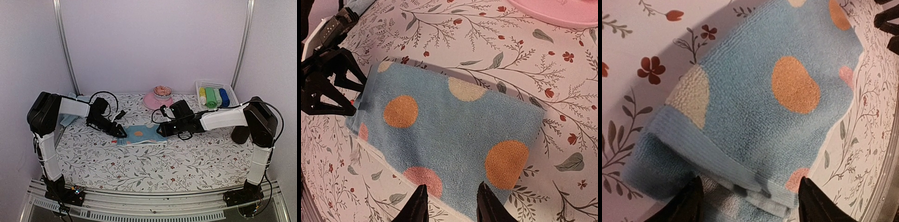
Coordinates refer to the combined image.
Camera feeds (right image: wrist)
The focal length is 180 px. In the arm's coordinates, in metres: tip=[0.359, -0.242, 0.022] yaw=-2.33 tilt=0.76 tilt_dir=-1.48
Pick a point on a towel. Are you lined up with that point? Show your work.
Towel: pixel (783, 96)
Where the gripper would land if lowered vertically: (749, 186)
Gap right in the image ≈ 0.028 m
Gap up in the image ≈ 0.055 m
Image right, in the arm's axes = (cos(yaw), sin(yaw)) = (cos(-2.33), sin(-2.33)) = (-0.688, -0.725)
Image up, in the arm's axes = (-sin(yaw), cos(yaw)) = (0.725, -0.688)
Move = gap right · image right + gap up · image up = 0.028 · (-0.688, -0.725) + 0.055 · (0.725, -0.688) = (0.021, -0.058) m
Target = tip + move = (0.359, -0.242) + (0.021, -0.058) = (0.380, -0.300) m
Length of the move = √(0.021² + (-0.058)²) = 0.062 m
Lined up (within 0.02 m)? 0.062 ≥ 0.02, so no
